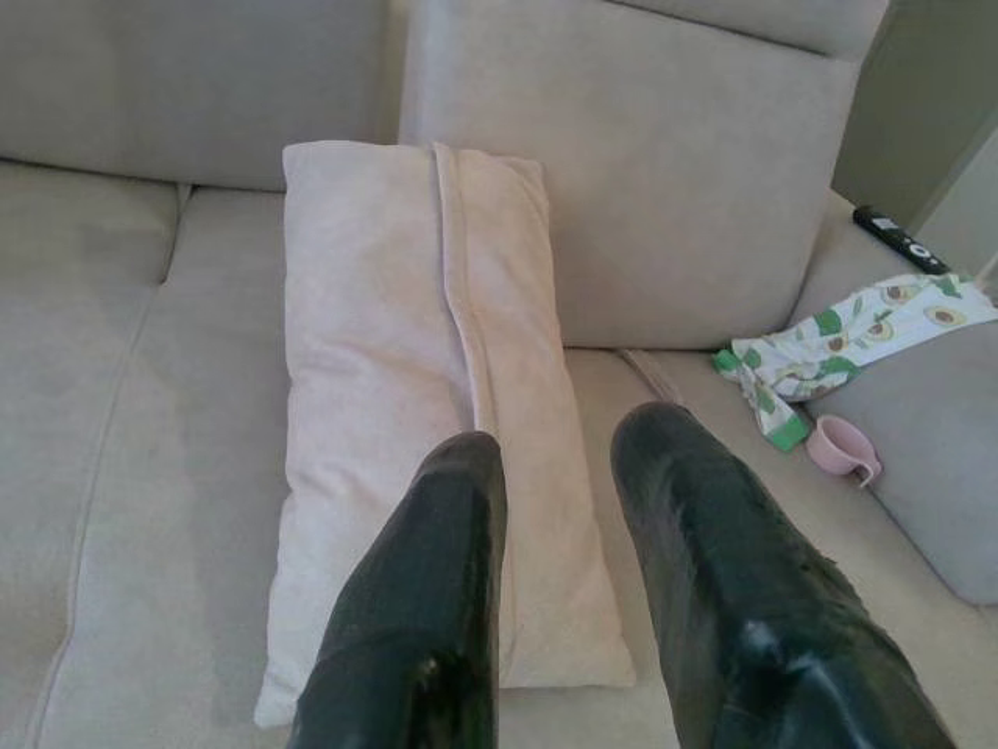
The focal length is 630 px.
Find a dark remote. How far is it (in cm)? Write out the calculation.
Location: (903, 237)
Edges: (856, 209), (946, 273)
Apparent size = sqrt((946 - 856)^2 + (273 - 209)^2) = 110 px
Real size ≈ 16.4 cm
Depth = focal length * real size / apparent size = 630 * 16.4 / 110 = 93.9 cm
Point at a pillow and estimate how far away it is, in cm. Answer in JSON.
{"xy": [423, 376], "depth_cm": 49.7}
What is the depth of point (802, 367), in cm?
85.5
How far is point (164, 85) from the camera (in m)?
0.860
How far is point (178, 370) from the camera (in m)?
0.644
